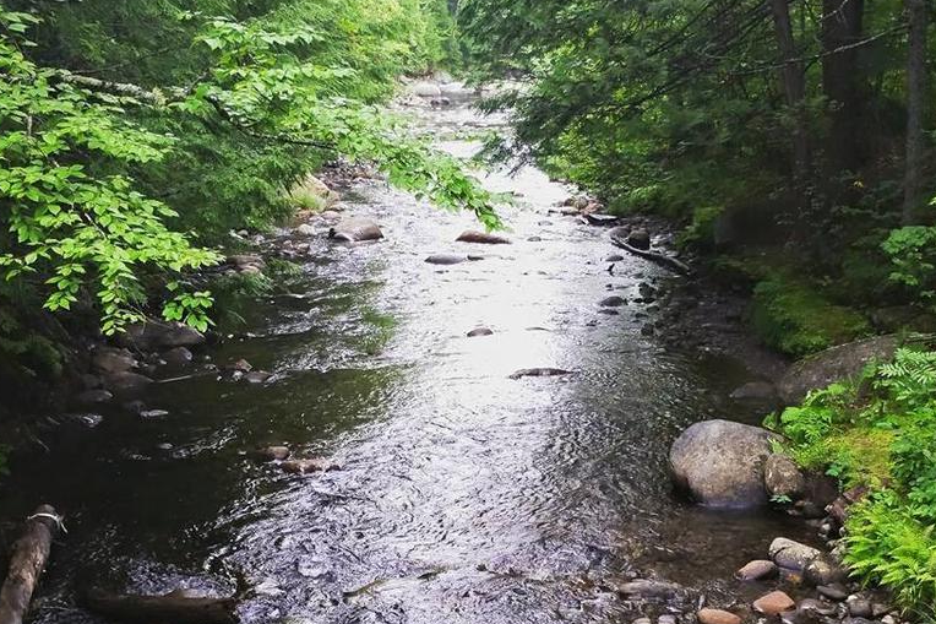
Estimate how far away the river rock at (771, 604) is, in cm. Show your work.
Endpoints: (753, 609), (792, 598)
True size ~ 32.9 cm
Size in the image = sqrt((792 - 753)**2 + (609 - 598)**2) = 41 px
Focal length ~ 850 px
Depth = focal length * true size / size in the image = 850 * 32.9 / 41 = 682.1 cm
